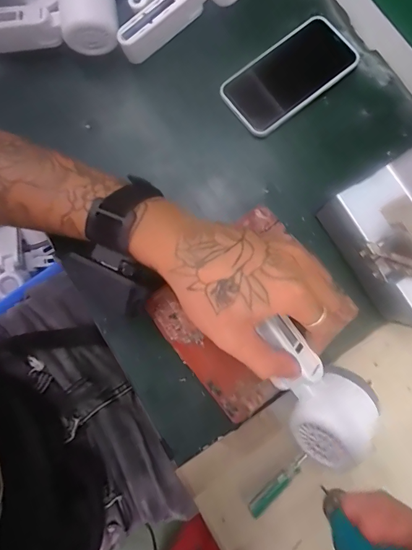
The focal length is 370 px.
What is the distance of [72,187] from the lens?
274 millimetres

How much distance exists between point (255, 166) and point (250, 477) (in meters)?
0.295

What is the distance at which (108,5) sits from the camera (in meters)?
0.368

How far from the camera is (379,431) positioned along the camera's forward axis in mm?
359

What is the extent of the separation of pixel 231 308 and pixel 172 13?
31.2 cm

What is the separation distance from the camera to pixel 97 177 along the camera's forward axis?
10.93 inches

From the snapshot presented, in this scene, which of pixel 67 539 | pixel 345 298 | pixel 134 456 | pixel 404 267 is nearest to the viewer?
pixel 404 267

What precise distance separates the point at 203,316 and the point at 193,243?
0.050 metres

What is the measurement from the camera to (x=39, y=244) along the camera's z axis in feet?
2.544

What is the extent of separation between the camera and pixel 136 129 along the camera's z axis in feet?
1.277

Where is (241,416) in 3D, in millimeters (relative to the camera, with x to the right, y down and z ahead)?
(30, 114, 329)

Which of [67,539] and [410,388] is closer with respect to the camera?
[410,388]

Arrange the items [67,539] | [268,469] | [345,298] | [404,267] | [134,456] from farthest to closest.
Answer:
1. [134,456]
2. [67,539]
3. [268,469]
4. [345,298]
5. [404,267]

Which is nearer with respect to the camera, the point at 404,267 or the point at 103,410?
the point at 404,267

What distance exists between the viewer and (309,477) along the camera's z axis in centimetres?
36.4

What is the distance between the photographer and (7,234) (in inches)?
29.36

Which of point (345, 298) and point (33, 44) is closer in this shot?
point (345, 298)

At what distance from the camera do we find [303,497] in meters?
0.363

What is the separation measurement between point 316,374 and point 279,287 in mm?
90

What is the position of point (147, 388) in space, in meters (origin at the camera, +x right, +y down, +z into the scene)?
(-0.055, 0.104, 0.377)

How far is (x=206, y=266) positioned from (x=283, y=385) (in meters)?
0.127

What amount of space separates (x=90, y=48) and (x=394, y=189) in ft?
1.119

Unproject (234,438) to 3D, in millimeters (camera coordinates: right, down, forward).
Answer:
(27, 146, 368)
